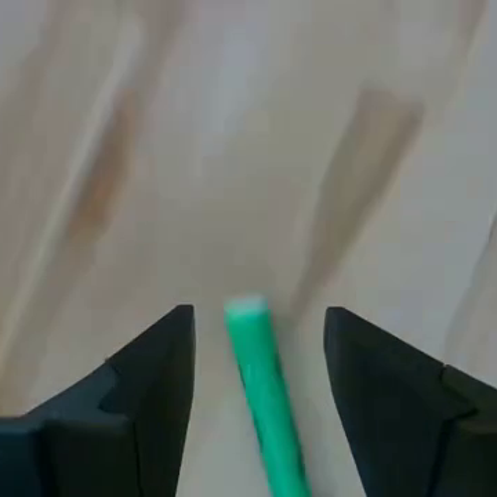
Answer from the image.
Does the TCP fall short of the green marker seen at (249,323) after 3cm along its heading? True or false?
True.
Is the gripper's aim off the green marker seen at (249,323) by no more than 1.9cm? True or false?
False.
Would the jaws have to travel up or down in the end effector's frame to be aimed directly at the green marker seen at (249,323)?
Down.
